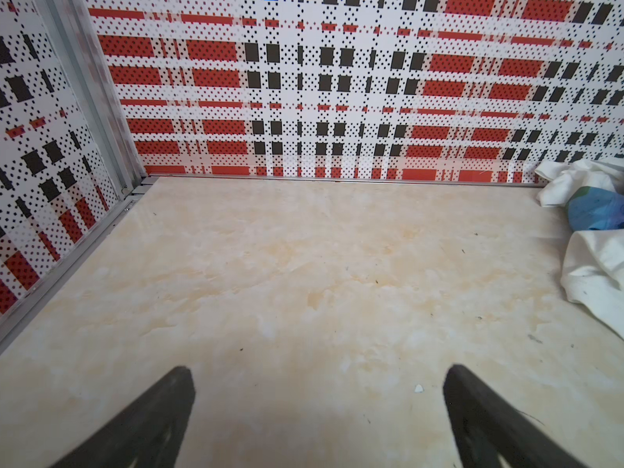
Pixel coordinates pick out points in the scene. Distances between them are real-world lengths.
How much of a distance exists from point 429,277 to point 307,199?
8.00 inches

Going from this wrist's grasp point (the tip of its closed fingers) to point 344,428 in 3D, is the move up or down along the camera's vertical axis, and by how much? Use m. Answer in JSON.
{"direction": "down", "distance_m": 0.074}

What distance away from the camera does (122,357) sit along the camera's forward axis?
0.214 metres

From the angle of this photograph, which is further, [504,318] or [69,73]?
[69,73]

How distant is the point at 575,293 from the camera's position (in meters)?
0.271

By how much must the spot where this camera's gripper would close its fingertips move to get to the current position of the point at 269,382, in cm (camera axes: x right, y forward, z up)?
(-3.4, 10.8, -5.6)

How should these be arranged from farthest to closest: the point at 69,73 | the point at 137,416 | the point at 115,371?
1. the point at 69,73
2. the point at 115,371
3. the point at 137,416

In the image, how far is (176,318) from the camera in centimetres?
24.2

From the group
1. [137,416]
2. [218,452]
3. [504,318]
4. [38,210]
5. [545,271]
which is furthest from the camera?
[38,210]

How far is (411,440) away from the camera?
0.576 feet

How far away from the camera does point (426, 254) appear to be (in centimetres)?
32.0

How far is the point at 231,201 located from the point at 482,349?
0.344m

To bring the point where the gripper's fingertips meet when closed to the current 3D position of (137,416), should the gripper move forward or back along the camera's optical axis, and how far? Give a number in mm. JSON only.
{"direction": "back", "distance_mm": 20}

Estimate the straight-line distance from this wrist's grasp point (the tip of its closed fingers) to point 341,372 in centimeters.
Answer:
12.8

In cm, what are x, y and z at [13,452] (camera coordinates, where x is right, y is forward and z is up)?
(-18.5, 16.8, -12.6)

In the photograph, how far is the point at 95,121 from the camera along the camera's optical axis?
1.293ft

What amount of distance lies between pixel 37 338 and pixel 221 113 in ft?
1.146

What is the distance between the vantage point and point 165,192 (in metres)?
0.404

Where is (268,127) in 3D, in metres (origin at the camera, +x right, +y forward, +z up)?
(-0.074, 0.454, 0.173)

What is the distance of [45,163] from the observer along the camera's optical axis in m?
0.332

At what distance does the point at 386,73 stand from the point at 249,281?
1.195 feet

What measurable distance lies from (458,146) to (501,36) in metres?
0.162

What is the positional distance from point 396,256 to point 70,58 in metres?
0.486

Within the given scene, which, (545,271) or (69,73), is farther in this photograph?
(69,73)

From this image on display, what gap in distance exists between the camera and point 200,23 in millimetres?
362

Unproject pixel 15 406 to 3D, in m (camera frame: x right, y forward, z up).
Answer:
(-0.204, 0.187, -0.111)

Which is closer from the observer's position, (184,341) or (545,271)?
(184,341)
